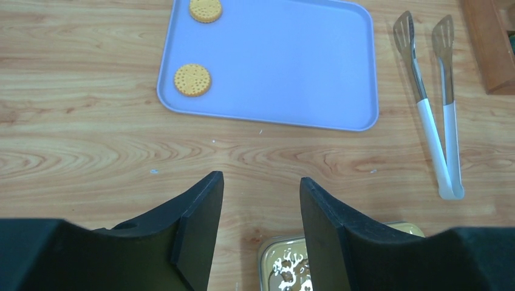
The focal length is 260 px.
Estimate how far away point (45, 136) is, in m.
0.32
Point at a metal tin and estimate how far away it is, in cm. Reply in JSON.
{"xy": [285, 274], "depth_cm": 25.8}
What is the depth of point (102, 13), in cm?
37.6
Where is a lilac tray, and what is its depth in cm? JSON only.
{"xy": [285, 53], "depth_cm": 39.2}
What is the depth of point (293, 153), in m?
0.35
